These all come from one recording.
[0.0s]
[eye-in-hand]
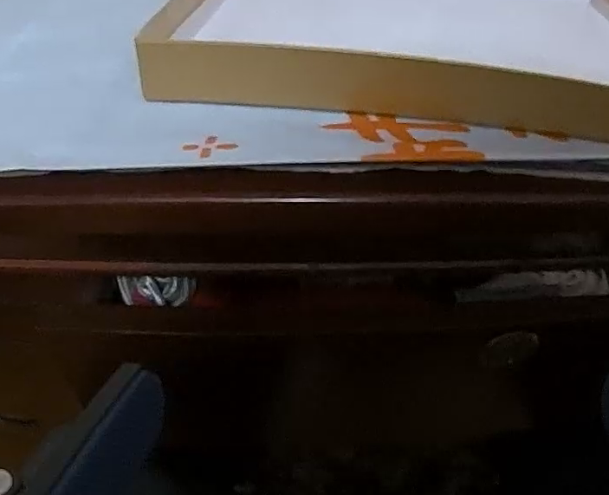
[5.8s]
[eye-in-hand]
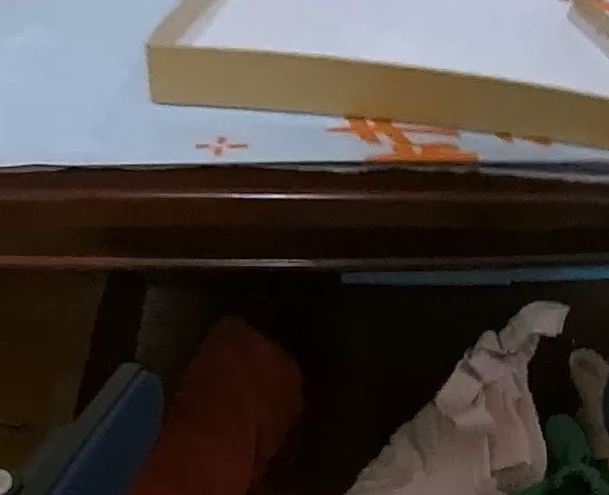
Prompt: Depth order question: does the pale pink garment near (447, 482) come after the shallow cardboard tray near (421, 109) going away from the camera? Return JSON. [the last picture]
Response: {"result": false}

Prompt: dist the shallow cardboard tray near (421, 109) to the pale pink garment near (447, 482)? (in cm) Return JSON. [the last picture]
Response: {"result_cm": 16.0}

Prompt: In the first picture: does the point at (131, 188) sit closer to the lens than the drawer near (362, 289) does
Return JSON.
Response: {"result": true}

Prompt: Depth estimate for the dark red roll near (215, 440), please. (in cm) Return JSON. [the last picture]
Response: {"result_cm": 22.1}

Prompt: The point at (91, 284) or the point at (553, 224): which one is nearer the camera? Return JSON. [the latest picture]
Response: {"result": "point at (553, 224)"}

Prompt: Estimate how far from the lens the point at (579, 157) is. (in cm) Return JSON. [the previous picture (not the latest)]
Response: {"result_cm": 19.2}

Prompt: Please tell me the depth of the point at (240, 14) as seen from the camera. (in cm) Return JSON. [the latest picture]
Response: {"result_cm": 33.0}

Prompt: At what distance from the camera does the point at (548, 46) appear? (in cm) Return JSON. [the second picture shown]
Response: {"result_cm": 33.4}

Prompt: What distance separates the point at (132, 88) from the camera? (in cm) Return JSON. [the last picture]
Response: {"result_cm": 24.1}

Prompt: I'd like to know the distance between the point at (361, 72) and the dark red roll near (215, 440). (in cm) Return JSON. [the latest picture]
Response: {"result_cm": 17.1}

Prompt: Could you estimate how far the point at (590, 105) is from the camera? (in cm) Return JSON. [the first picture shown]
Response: {"result_cm": 19.4}

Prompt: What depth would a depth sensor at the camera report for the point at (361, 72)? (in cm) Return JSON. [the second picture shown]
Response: {"result_cm": 21.5}

